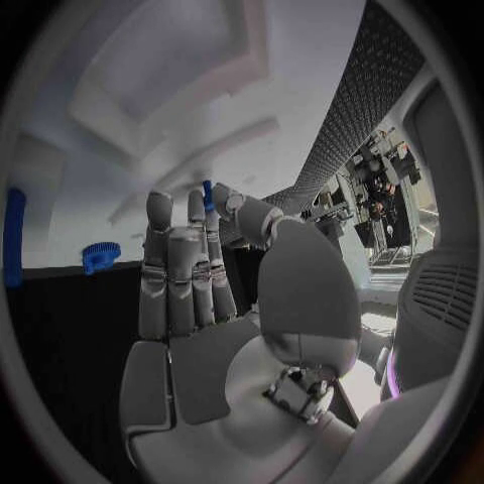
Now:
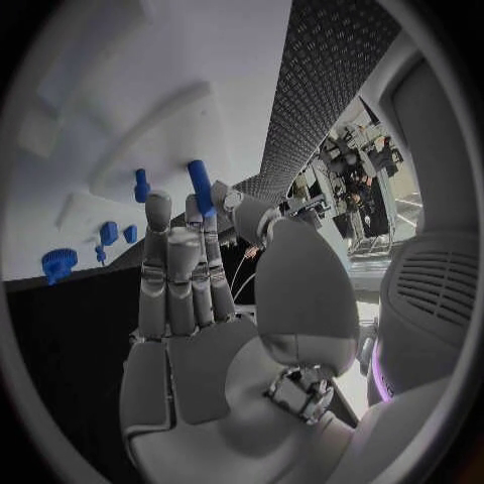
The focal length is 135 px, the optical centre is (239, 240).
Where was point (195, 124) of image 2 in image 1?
[256, 150]
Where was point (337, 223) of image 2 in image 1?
[359, 231]
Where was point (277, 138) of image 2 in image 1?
[313, 158]
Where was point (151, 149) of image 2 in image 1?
[219, 167]
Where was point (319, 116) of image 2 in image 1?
[349, 139]
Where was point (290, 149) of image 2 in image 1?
[322, 166]
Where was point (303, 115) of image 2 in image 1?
[336, 140]
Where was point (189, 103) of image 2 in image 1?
[256, 134]
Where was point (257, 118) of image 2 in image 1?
[301, 145]
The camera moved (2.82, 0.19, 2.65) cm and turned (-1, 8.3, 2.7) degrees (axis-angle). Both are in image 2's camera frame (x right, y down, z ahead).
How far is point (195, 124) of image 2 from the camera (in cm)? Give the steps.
Match in image 1: (256, 150)
Lens distortion: too large to triangulate
Depth by eye ≈ 8.0 cm
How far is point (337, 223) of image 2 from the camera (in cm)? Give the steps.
Match in image 1: (359, 231)
Lens distortion: too large to triangulate
Depth by eye ≈ 254.3 cm
